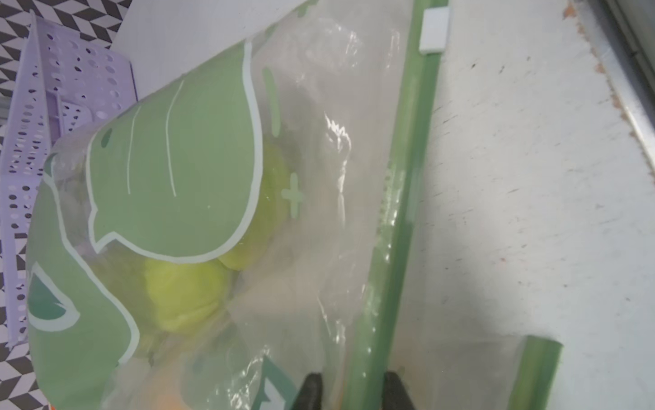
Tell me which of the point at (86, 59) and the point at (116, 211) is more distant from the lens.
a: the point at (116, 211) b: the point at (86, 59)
b: the point at (86, 59)
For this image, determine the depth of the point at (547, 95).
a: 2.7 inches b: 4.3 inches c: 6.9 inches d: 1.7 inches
b: 4.3 inches
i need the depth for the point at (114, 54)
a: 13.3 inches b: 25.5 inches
a: 13.3 inches
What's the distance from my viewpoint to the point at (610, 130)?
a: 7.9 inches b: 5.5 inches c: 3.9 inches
c: 3.9 inches
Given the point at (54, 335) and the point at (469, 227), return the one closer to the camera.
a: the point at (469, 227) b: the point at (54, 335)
a: the point at (469, 227)
